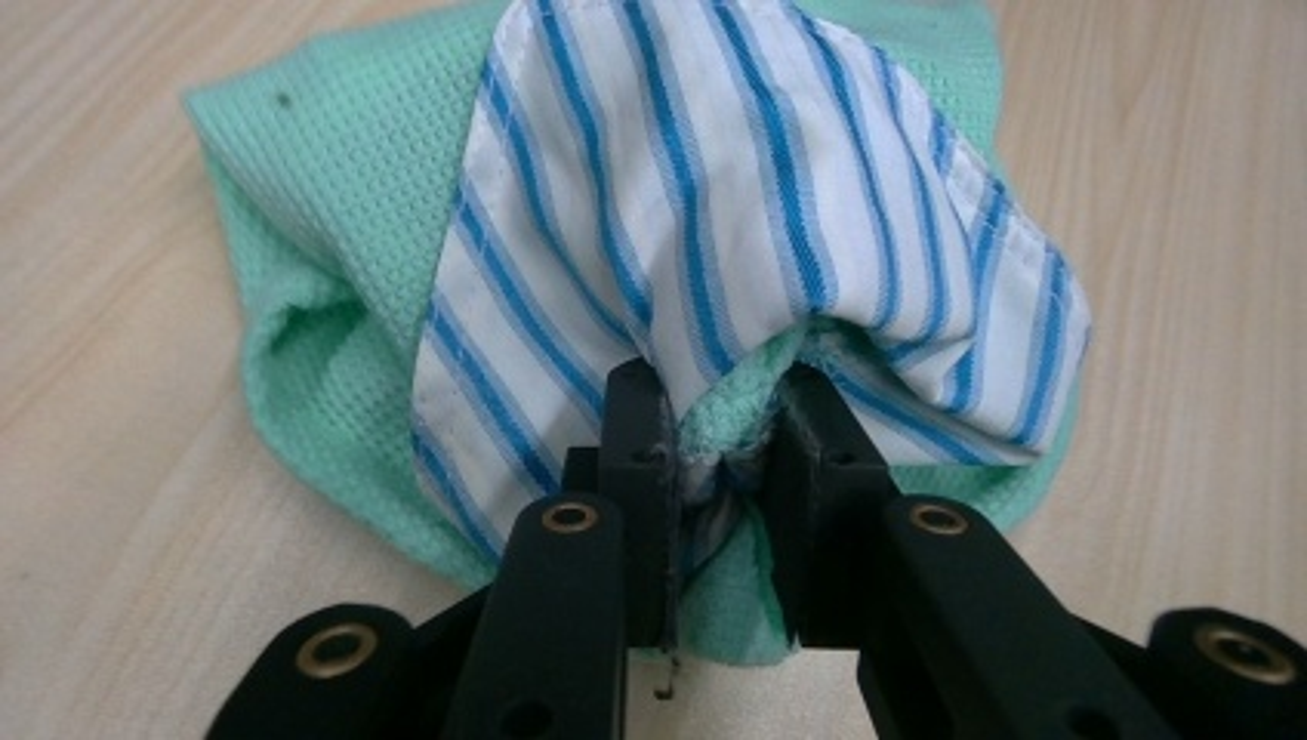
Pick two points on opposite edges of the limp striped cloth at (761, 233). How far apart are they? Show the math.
Real size ≈ 8.8 cm
Edge pixels: (434, 290), (1005, 192)
Apparent size = √((1005 - 434)² + (290 - 192)²) = 579 px
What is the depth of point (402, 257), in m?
0.105
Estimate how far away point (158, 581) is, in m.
0.111
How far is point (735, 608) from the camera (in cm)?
9.6
